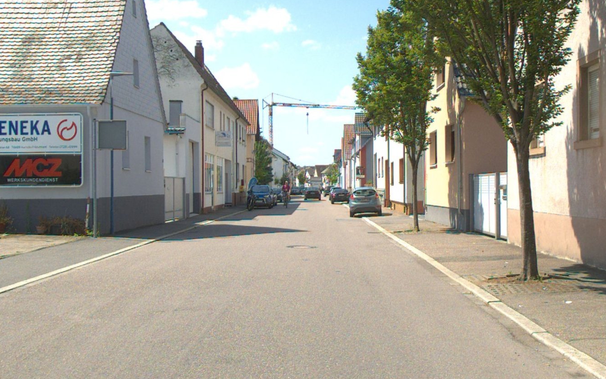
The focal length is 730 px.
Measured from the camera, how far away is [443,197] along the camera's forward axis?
27399 millimetres

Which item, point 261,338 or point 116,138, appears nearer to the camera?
point 261,338

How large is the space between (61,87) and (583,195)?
16.4 m

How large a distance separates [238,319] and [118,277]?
490 cm

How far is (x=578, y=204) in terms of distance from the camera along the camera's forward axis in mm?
13864

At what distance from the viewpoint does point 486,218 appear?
2164 centimetres

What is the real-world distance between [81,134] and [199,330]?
52.4ft

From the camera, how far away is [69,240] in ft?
68.3

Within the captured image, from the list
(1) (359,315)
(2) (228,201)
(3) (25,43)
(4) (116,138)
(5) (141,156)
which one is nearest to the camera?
(1) (359,315)

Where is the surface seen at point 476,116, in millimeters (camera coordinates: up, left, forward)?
(2251, -5568, 23394)

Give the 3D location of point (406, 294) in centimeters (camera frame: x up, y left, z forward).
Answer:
(-143, -149, 1050)

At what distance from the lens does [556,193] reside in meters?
15.0

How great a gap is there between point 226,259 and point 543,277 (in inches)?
268

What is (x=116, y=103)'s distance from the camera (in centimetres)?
2419

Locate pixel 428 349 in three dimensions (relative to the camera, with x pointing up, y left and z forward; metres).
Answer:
(-1.44, -1.18, 6.88)

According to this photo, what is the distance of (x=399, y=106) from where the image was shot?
23345 mm

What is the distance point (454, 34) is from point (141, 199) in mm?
17486

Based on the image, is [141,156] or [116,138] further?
[141,156]

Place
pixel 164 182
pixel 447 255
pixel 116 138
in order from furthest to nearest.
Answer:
pixel 164 182, pixel 116 138, pixel 447 255

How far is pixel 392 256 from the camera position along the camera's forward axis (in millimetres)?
16267

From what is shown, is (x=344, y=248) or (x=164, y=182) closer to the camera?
(x=344, y=248)

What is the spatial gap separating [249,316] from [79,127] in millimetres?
15489

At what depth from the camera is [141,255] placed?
1717 cm
